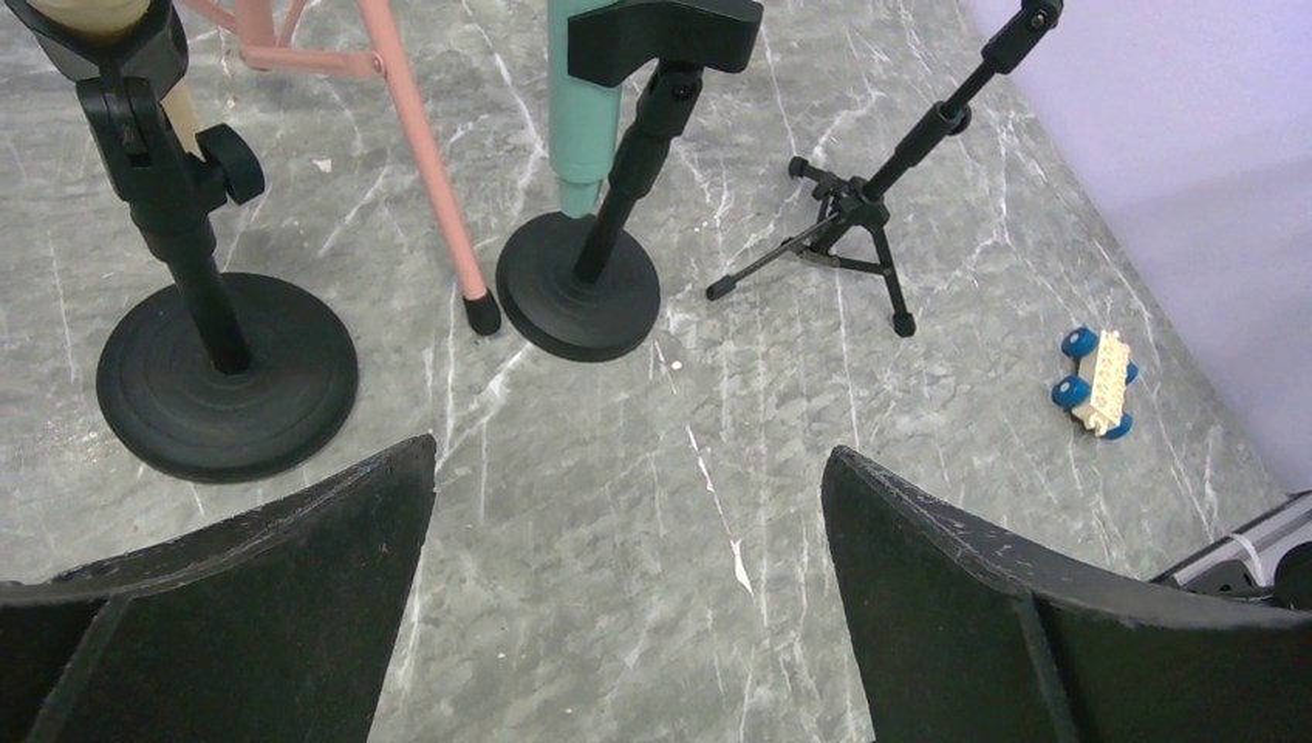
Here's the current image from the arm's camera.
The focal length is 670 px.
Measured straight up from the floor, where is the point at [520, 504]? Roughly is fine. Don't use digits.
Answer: zero centimetres
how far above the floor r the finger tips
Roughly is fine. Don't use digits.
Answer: twenty-four centimetres
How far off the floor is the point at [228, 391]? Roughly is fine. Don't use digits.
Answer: two centimetres
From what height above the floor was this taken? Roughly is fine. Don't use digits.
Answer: thirty-seven centimetres
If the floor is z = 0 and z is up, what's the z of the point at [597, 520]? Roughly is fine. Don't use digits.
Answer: zero centimetres
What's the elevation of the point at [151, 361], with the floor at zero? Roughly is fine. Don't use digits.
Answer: two centimetres
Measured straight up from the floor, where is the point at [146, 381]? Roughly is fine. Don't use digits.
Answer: two centimetres
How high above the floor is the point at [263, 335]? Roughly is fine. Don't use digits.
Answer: two centimetres
